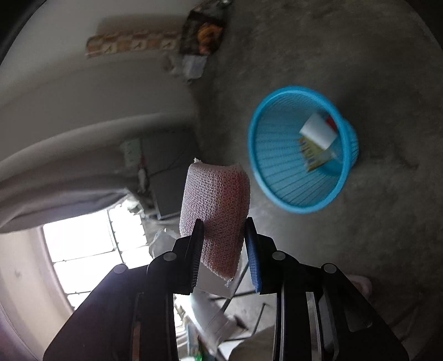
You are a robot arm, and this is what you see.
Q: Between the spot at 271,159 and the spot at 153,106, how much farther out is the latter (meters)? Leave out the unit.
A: 0.595
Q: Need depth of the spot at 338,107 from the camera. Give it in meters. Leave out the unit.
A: 0.341
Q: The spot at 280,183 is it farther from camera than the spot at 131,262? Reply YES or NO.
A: NO
